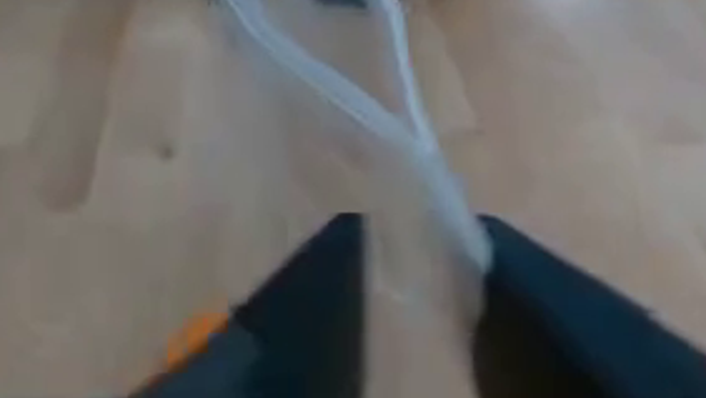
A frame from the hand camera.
3D dist the spot at pixel (x=96, y=361) to the spot at pixel (x=53, y=379):
1.7 centimetres
the spot at pixel (x=96, y=361) distance from lens:
33.8 centimetres
foreground pick, the spot at pixel (x=53, y=379) vs the spot at pixel (x=584, y=188):
the spot at pixel (x=53, y=379)
farther from camera (the spot at pixel (x=534, y=96) vs the spot at pixel (x=316, y=211)):
the spot at pixel (x=534, y=96)
the spot at pixel (x=534, y=96)–the spot at pixel (x=587, y=191) distance:
9.2 centimetres
estimated depth of the spot at pixel (x=587, y=191):
43.3 centimetres
3D distance between the spot at pixel (x=644, y=214) and the spot at pixel (x=584, y=188):
3.3 centimetres
